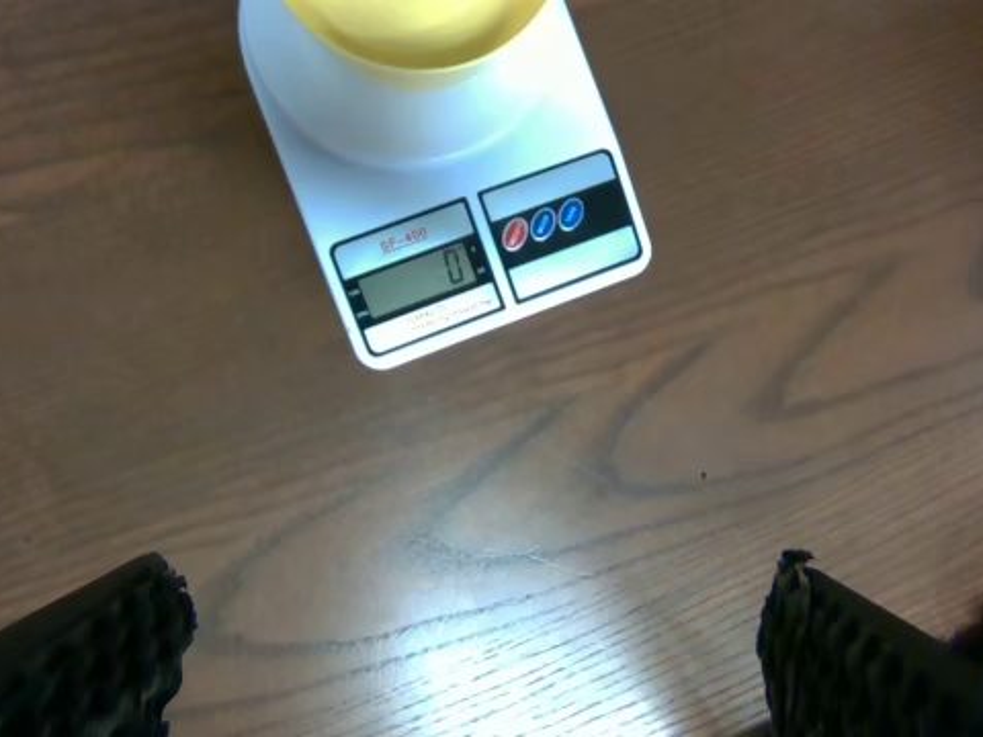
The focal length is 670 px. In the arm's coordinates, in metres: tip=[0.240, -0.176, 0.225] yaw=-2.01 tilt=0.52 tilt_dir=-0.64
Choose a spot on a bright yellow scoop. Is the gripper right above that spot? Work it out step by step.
Bright yellow scoop: at (406, 33)
Going straight down, the gripper lands at: (426, 463)
Gap right in the image ≈ -0.012 m
Gap up in the image ≈ 0.188 m
Image right, in the arm's axes = (cos(yaw), sin(yaw)) = (cos(-2.01), sin(-2.01)) = (-0.425, -0.905)
Image up, in the arm's axes = (-sin(yaw), cos(yaw)) = (0.905, -0.425)
Move = gap right × image right + gap up × image up = -0.012 × (-0.425, -0.905) + 0.188 × (0.905, -0.425) = (0.175, -0.069) m
New position = tip + move = (0.240, -0.176) + (0.175, -0.069) = (0.415, -0.245) m
Length of the move = √(0.175² + (-0.069)²) = 0.188 m
Lined up (within 0.02 m)? 0.188 ≥ 0.02, so no
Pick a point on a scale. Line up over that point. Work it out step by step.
Scale: at (461, 183)
Going straight down, the gripper lands at: (426, 463)
Gap right in the image ≈ 0.015 m
Gap up in the image ≈ 0.131 m
Image right, in the arm's axes = (cos(yaw), sin(yaw)) = (cos(-2.01), sin(-2.01)) = (-0.425, -0.905)
Image up, in the arm's axes = (-sin(yaw), cos(yaw)) = (0.905, -0.425)
Move = gap right × image right + gap up × image up = 0.015 × (-0.425, -0.905) + 0.131 × (0.905, -0.425) = (0.112, -0.069) m
New position = tip + move = (0.240, -0.176) + (0.112, -0.069) = (0.352, -0.245) m
Length of the move = √(0.112² + (-0.069)²) = 0.132 m
Lined up to begin with (within 0.02 m)? 0.132 ≥ 0.02, so no
